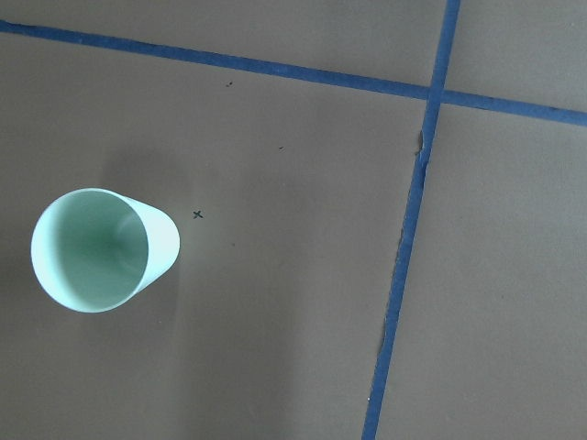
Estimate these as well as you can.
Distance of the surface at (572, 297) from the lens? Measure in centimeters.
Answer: 31.7 cm
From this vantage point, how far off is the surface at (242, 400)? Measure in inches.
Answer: 13.2 in
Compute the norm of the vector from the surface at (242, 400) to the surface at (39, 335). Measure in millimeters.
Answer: 175 mm
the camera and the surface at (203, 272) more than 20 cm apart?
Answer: yes
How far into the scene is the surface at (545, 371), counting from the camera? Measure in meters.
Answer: 0.319 m
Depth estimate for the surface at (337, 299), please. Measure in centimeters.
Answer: 32.9 cm
